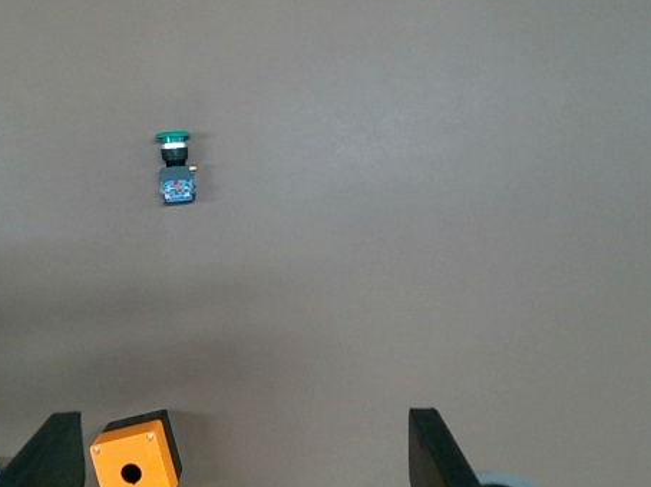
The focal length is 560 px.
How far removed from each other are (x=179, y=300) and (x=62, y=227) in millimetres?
160

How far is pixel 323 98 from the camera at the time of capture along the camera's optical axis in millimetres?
626

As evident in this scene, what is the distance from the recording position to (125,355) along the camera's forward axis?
2.088 feet

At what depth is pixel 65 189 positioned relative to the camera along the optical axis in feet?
2.011

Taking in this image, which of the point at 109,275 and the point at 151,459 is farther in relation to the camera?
the point at 109,275

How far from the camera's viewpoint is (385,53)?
62.6 centimetres

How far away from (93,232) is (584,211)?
0.566 m

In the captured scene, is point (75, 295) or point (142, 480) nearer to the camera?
point (142, 480)

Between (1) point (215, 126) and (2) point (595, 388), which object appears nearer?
(1) point (215, 126)

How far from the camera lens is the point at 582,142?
0.653m

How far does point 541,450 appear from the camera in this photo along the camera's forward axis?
26.94 inches

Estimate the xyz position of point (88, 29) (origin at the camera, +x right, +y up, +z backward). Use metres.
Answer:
(-0.269, 0.243, -0.598)

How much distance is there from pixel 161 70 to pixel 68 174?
16.0 centimetres

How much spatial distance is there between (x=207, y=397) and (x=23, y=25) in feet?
1.568

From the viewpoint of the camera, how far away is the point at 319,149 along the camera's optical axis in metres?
0.631

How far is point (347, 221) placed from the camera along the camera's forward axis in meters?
0.642

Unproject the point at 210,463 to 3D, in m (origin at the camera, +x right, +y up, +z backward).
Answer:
(-0.137, -0.260, -0.657)

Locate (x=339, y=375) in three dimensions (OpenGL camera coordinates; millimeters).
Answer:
(15, -154, -658)

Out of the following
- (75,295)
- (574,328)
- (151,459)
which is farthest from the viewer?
(574,328)

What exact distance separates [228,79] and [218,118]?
45 millimetres

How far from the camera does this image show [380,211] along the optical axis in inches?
25.33

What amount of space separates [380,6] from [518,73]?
0.175 meters

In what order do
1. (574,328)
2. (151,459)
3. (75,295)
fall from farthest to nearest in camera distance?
(574,328), (75,295), (151,459)
